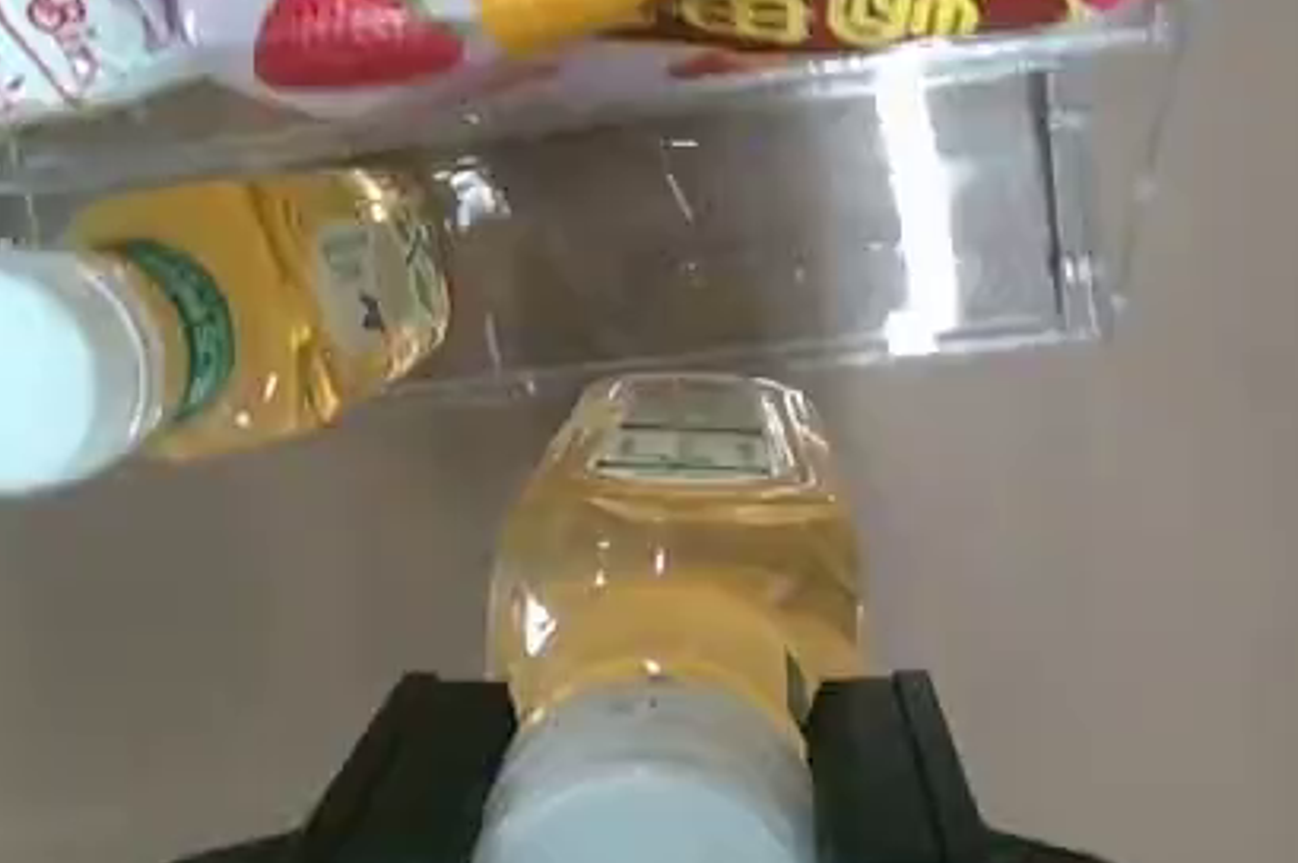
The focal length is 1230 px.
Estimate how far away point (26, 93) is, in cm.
19.4
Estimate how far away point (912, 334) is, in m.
0.360
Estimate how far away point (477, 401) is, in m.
0.366
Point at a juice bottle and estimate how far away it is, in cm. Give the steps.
Position in the image: (204, 318)
Edge pixels: (133, 195), (187, 459)
Span in pixels = √((187 - 133)² + (459 - 195)²) = 269 px
Real span ≈ 5.6 cm
Distance = focal length × real span / span in pixels = 1230 × 5.6 / 269 = 25.6 cm
